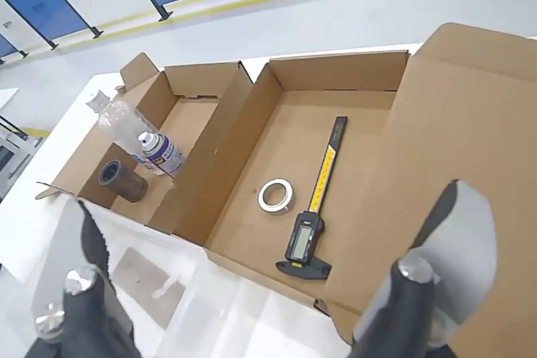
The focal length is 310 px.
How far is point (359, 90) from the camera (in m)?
0.461
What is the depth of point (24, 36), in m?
4.881
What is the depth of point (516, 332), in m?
0.232
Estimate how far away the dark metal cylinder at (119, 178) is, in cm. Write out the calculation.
Actual span ≈ 8.7 cm
Edge pixels: (103, 168), (145, 194)
Span in pixels = √((145 - 103)² + (194 - 168)²) = 49 px
Distance from the camera = focal length × actual span / span in pixels = 310 × 8.7 / 49 = 55.0 cm
